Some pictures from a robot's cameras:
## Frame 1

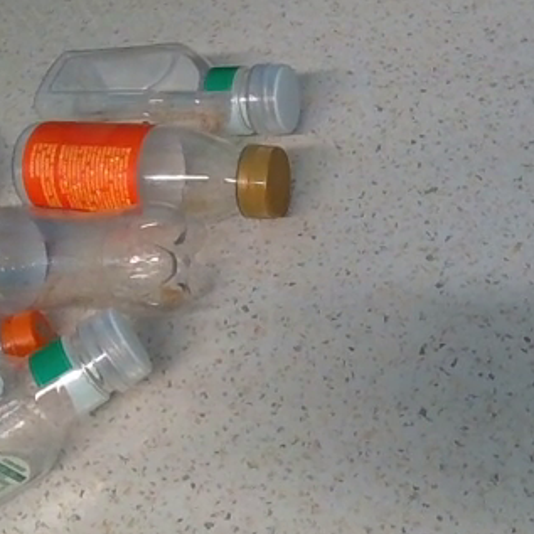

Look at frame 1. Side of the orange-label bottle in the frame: left.
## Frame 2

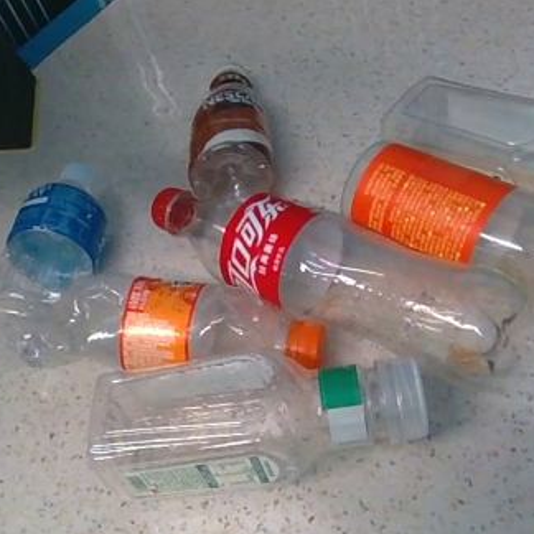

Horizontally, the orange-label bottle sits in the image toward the right.
